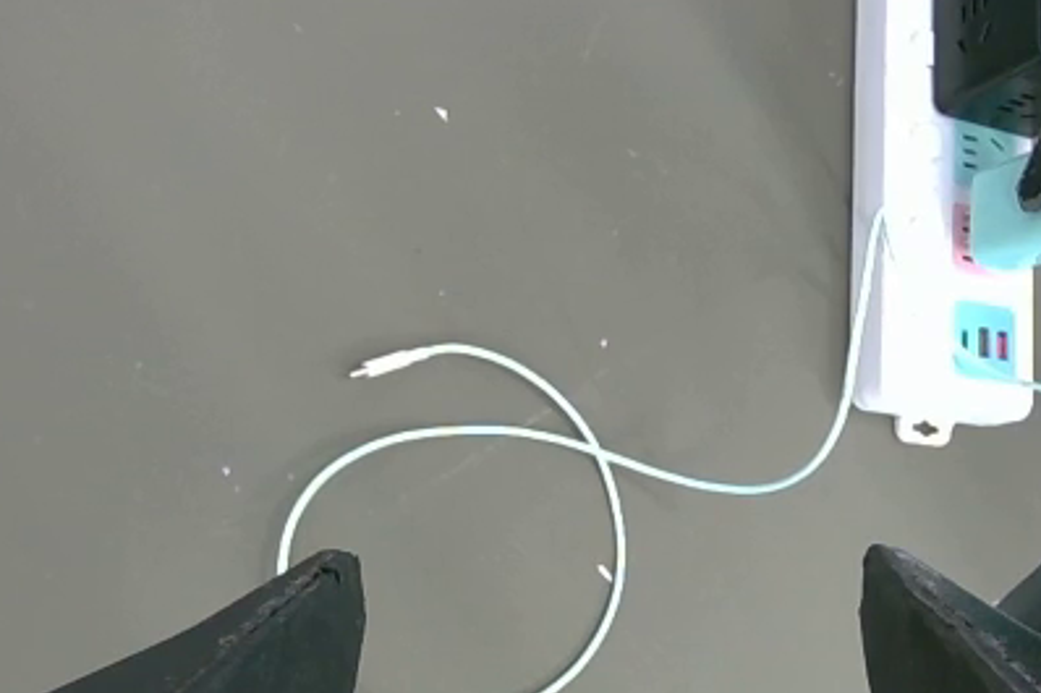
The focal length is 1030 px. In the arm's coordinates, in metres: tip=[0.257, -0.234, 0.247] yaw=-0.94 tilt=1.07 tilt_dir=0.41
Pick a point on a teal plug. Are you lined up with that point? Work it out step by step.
Teal plug: at (1016, 239)
Spot straight below the gripper: (379, 594)
Error right in the image: about 0.234 m
Error up in the image: about 0.139 m
Image right, in the arm's axes = (cos(yaw), sin(yaw)) = (cos(-0.94), sin(-0.94)) = (0.590, -0.808)
Image up, in the arm's axes = (-sin(yaw), cos(yaw)) = (0.808, 0.590)
Move = error right * image right + error up * image up = 0.234 * (0.590, -0.808) + 0.139 * (0.808, 0.590) = (0.250, -0.107) m
Target = tip + move = (0.257, -0.234) + (0.250, -0.107) = (0.507, -0.341) m
Length of the move = sqrt(0.250^2 + (-0.107)^2) = 0.272 m
Lined up (within 0.02 m)? 0.272 >= 0.02, so no
